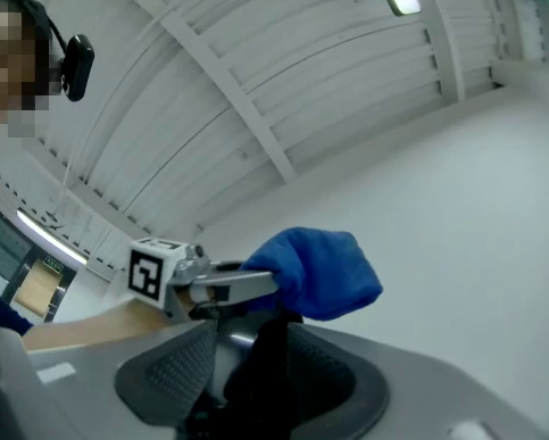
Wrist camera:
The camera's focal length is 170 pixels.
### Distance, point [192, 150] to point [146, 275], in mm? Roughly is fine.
1405

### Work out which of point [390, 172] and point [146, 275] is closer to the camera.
point [146, 275]

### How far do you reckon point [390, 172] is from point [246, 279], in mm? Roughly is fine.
1086

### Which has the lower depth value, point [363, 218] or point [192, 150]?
point [363, 218]

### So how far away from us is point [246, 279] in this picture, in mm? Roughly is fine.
170

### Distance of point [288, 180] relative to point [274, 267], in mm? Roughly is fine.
1231

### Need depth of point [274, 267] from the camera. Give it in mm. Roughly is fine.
178

